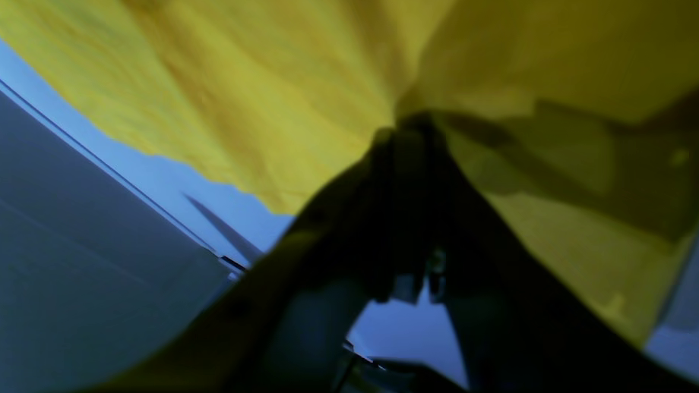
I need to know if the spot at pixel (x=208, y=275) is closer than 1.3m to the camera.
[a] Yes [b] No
a
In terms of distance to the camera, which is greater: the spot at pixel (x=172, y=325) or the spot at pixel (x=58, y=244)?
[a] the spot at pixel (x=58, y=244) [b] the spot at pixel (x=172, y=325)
b
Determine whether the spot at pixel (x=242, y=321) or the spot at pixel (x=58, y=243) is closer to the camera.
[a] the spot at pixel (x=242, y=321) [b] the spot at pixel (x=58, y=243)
a
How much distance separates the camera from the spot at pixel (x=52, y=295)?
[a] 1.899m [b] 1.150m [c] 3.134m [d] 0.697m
d
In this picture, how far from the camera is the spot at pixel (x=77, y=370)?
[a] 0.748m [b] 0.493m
a
